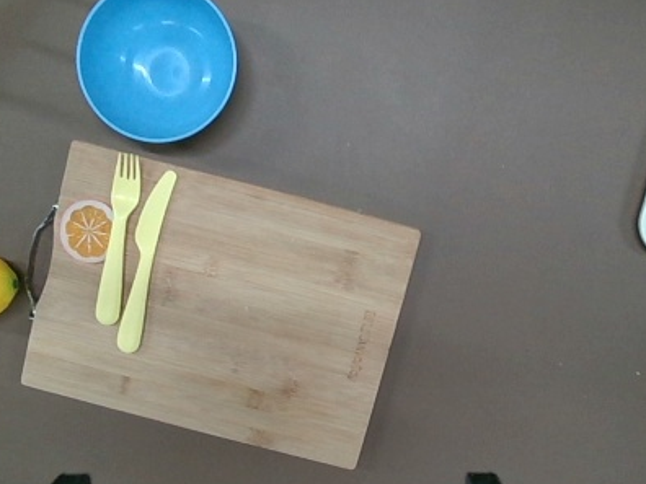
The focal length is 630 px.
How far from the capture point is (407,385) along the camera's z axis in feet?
1.980

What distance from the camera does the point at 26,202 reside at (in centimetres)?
59.1

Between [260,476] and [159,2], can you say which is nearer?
[159,2]

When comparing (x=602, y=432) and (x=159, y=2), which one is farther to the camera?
(x=602, y=432)

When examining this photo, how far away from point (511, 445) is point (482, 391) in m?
0.061

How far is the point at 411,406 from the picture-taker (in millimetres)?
605

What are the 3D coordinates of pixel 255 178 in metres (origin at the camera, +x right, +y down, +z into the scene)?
(-0.063, -0.059, 0.588)

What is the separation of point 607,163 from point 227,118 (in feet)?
1.161

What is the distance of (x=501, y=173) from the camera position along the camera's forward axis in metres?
0.586

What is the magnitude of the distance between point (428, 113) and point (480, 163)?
0.220 feet

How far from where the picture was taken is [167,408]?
597 millimetres

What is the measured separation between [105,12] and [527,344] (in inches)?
19.00

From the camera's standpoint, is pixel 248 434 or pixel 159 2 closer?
pixel 159 2

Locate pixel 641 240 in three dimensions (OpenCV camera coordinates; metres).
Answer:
(0.298, -0.002, 0.589)

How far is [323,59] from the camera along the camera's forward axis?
0.578m

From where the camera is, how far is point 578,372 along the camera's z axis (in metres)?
0.601

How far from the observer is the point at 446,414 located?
1.988ft

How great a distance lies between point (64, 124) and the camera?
584mm

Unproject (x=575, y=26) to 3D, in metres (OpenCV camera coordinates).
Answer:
(0.229, -0.196, 0.574)

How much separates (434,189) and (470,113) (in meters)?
0.077

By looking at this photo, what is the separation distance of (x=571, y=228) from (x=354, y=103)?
0.234 metres
